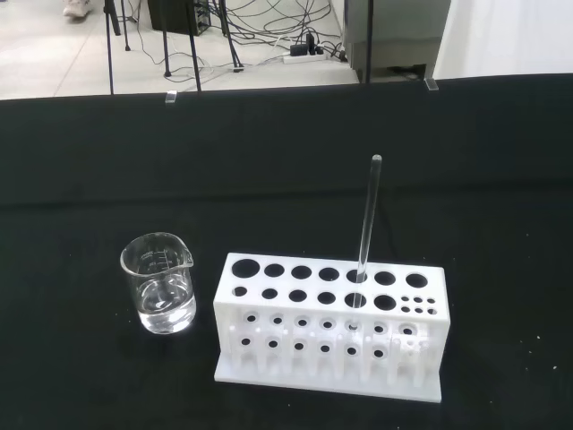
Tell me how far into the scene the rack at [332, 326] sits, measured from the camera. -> 54.3 cm
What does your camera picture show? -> A beaker of clear liquid and a white rack holding a clear rod sit on a black surface, with cables and thin dark legs on the floor behind.
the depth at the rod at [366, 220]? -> 47.1 cm
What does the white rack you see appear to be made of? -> It looks like it is made of white plastic.
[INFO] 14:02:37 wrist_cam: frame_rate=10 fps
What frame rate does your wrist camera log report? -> The log reports a frame rate of 10 fps.
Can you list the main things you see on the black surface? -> Beaker, rack, clear rod
